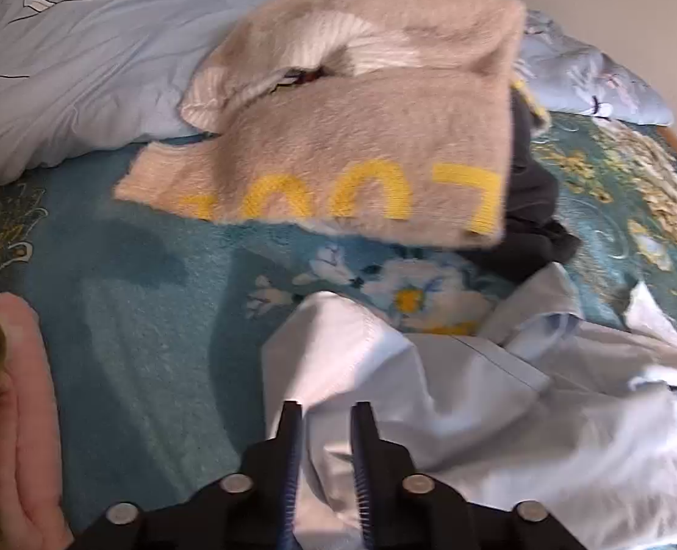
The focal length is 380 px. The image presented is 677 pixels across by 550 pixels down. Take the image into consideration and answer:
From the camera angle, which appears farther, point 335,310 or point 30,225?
point 30,225

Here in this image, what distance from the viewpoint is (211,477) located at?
182 mm

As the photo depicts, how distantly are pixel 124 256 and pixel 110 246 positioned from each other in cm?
2.0

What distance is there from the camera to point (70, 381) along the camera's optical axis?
19.6cm

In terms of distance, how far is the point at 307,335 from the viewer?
19.1 cm

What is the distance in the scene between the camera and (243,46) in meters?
0.293

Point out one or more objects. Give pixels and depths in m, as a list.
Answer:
- dark garment (535,213): 0.296 m
- duvet (72,36): 0.363 m
- sweater (346,152): 0.240 m

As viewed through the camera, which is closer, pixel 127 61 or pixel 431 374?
pixel 431 374

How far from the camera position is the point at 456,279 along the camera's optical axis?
0.293 meters

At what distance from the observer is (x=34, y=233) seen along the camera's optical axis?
0.259m

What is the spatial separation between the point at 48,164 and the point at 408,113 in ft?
1.189

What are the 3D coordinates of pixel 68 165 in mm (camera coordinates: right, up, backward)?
(-283, 125, -311)

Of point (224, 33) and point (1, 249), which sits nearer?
point (1, 249)

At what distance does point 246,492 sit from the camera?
0.223 feet

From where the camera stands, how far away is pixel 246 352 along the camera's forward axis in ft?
0.766

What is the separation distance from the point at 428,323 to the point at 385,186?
103mm

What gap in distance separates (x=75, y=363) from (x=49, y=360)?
0.080 feet

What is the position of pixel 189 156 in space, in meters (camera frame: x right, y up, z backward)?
(-0.136, 0.113, -0.317)
